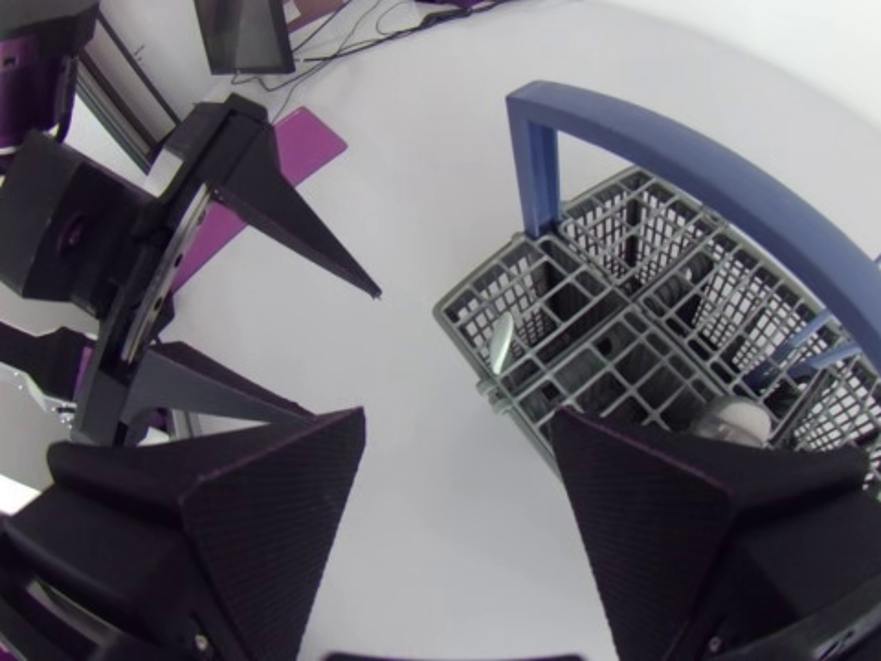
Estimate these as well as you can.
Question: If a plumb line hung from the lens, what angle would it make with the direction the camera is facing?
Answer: ~33°

